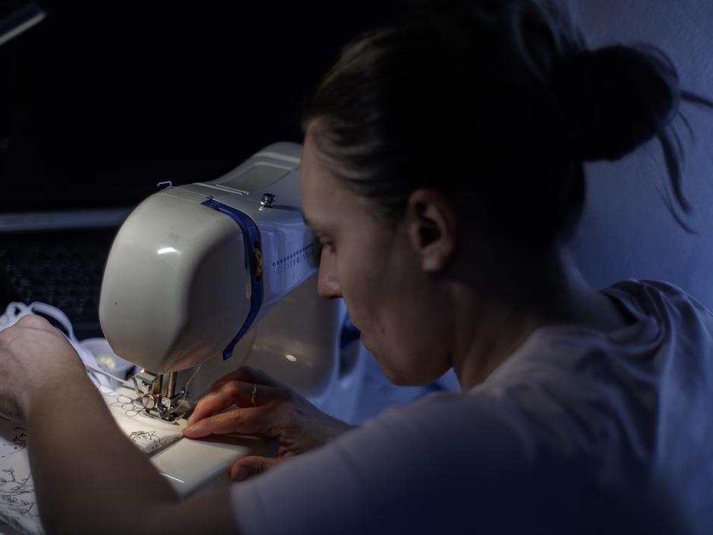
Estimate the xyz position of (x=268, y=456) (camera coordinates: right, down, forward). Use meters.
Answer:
(-0.09, 0.18, 0.84)

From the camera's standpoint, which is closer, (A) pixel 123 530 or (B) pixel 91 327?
(A) pixel 123 530

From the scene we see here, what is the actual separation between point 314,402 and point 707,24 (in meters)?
0.74

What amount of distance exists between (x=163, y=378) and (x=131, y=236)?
0.55 feet

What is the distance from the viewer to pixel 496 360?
0.66 metres

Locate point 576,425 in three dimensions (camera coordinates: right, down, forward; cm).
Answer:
(14, 10, 55)

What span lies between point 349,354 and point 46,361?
22.4 inches

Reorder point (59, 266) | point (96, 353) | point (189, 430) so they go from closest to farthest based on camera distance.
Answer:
point (189, 430) → point (96, 353) → point (59, 266)

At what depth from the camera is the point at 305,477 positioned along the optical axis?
509mm

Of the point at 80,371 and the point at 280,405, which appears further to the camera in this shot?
the point at 280,405

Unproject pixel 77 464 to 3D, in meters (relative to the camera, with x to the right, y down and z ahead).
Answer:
(-0.19, 0.13, 0.58)

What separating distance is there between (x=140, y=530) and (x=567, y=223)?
0.38 m

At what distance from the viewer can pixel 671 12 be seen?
3.93 feet

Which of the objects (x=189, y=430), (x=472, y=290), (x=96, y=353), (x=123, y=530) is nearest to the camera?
(x=123, y=530)

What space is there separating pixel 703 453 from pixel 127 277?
467 mm

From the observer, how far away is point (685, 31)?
3.94 ft

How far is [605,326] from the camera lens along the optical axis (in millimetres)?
660

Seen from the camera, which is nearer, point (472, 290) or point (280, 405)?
point (472, 290)

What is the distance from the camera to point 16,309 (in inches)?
44.8

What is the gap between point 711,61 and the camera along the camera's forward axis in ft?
3.93

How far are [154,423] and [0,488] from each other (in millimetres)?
146

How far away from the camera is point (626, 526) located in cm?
57

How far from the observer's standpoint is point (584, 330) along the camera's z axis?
2.04 ft
